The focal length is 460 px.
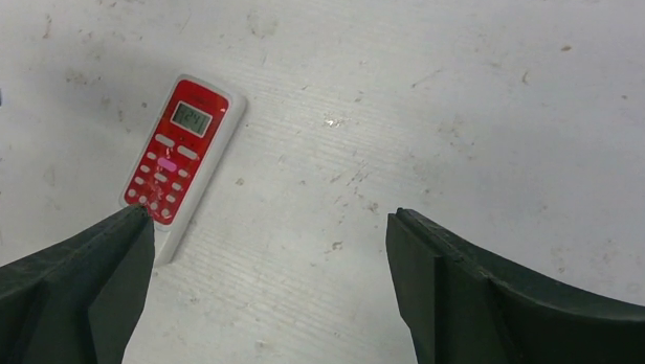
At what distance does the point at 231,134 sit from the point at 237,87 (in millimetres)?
34

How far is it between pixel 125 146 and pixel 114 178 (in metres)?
0.025

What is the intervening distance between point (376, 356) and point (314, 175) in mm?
119

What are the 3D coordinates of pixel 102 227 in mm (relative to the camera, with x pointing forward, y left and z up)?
(115, 58, -12)

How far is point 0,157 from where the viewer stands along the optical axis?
0.339m

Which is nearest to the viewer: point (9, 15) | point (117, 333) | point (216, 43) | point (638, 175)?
point (117, 333)

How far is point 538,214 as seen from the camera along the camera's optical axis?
0.927 ft

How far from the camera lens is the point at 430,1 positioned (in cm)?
29.7

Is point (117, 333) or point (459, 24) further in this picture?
point (459, 24)

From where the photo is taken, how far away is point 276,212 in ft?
1.000

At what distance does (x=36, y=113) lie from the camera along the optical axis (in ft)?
1.101

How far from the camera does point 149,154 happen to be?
0.301 m

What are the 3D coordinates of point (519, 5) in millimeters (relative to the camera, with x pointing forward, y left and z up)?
(289, -122, 110)

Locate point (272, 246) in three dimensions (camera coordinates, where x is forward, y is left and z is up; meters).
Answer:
(0.304, 0.034, -0.043)

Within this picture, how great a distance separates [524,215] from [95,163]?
29.4 centimetres

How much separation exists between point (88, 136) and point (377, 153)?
0.215m

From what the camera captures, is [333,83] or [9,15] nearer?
[333,83]

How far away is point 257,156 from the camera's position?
0.309 metres

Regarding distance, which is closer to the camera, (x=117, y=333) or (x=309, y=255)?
(x=117, y=333)

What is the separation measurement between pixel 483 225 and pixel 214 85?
0.652ft

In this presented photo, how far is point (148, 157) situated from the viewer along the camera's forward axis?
30.2 cm

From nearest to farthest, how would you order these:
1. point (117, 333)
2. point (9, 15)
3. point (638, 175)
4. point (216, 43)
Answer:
point (117, 333), point (638, 175), point (216, 43), point (9, 15)

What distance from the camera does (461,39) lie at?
293mm
